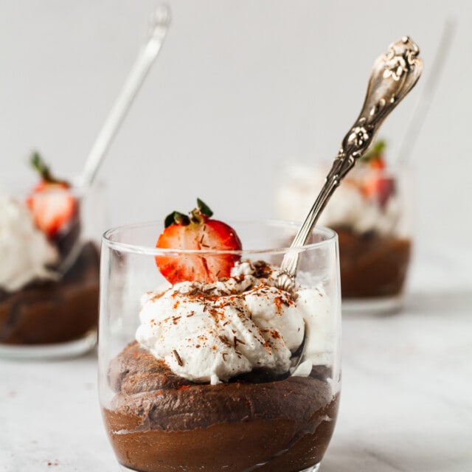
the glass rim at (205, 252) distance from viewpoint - 37.4 cm
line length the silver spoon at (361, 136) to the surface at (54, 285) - 17.2 cm
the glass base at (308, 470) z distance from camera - 39.7 cm
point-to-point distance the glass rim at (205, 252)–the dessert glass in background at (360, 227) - 25.2 cm
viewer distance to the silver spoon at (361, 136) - 43.1 cm
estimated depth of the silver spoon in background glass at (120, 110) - 56.1 cm
